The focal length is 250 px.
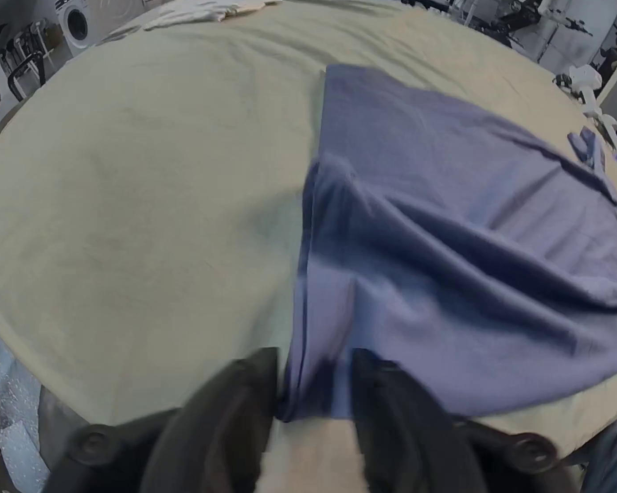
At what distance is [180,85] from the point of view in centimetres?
21.9

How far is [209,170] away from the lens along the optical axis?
0.170m

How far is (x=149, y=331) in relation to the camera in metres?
0.124

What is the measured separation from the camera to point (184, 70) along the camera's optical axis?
235 mm

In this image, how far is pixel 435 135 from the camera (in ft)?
0.664

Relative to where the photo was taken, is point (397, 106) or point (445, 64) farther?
point (445, 64)

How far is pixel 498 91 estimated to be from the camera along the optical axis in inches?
11.16

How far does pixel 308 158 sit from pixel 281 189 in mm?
35

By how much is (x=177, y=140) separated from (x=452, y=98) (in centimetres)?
29.8

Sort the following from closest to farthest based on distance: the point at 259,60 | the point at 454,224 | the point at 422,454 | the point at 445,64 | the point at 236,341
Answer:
the point at 422,454
the point at 236,341
the point at 454,224
the point at 259,60
the point at 445,64

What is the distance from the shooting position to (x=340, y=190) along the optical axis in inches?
6.10

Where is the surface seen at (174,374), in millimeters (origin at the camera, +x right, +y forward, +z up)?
(-75, 116, -71)

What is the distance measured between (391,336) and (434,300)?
0.041 meters

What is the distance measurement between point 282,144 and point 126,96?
22.6 cm

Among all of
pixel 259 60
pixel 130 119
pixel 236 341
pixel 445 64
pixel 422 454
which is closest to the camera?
pixel 422 454

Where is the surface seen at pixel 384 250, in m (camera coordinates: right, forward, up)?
(0.048, 0.155, -0.003)

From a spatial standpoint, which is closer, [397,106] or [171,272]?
[171,272]

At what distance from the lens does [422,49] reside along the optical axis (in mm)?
308

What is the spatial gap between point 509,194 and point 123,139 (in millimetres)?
363

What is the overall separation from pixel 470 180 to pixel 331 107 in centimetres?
14.2

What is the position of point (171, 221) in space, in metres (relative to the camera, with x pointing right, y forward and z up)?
(-0.092, 0.152, 0.017)

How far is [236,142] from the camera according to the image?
0.182 metres

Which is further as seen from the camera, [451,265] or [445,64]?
[445,64]
